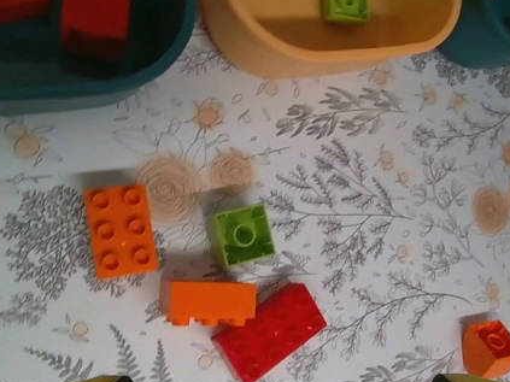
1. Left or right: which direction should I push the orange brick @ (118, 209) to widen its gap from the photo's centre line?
Left.
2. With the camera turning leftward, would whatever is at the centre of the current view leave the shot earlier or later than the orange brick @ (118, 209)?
Earlier.
